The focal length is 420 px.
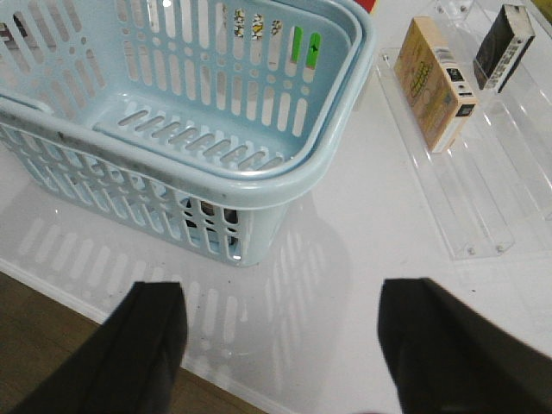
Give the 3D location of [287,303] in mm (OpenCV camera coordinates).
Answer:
(14, 100, 402)

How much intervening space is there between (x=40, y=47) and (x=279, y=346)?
35.4cm

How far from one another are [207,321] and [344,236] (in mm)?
164

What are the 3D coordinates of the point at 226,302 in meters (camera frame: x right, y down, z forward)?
(-0.044, 0.098, 0.398)

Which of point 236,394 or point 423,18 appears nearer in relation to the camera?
point 236,394

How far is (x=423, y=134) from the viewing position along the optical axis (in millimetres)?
523

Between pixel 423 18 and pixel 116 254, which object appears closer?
pixel 116 254

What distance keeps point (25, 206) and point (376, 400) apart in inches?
15.17

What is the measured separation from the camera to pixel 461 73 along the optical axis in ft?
1.554

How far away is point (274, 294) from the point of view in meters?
0.406

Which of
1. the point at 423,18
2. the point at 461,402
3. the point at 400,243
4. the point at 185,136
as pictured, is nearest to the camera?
the point at 461,402

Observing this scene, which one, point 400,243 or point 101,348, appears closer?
point 101,348

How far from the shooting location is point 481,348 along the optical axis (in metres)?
0.079

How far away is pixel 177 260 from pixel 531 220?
38.8 centimetres

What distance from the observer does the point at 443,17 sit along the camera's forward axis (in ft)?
1.753

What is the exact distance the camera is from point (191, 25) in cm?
42.7

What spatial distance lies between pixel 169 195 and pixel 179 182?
0.070 metres

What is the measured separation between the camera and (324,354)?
1.241 ft

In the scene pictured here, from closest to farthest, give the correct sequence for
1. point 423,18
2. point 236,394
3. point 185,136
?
point 236,394 → point 185,136 → point 423,18

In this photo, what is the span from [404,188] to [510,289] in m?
0.146

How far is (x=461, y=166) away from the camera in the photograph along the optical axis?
51.4cm

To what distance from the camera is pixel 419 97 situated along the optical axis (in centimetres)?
52.7

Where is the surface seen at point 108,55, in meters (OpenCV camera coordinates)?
(-0.186, -0.159, 0.482)
